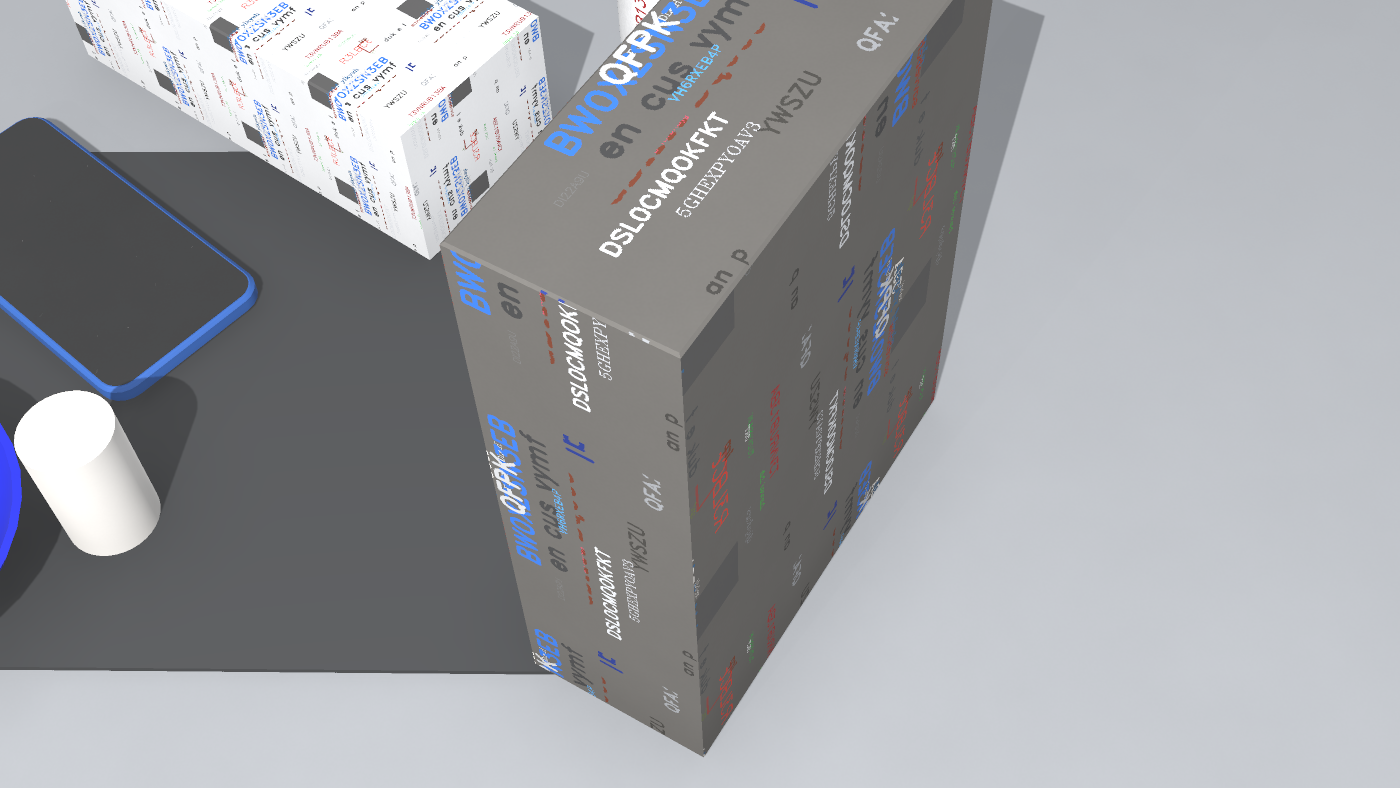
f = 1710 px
How far off is pixel x=210, y=105 from whoever took this picture? Reply in plain English. Measured from the camera, pixel x=210, y=105 is 0.695 m away.
Range to pixel x=103, y=522? Reply in plain English. Pixel x=103, y=522 is at a depth of 0.576 m.
What's the distance to the phone at x=105, y=265 from the camera position? Reply in plain English. The depth of the phone at x=105, y=265 is 0.659 m.
distance the phone at x=105, y=265 and the box at x=713, y=328
Reply in plain English. The box at x=713, y=328 lies at a distance from the phone at x=105, y=265 of about 0.364 m.
Estimate the distance from the camera to pixel x=848, y=157. Reply in plain English. The range from the camera to pixel x=848, y=157 is 0.414 m.
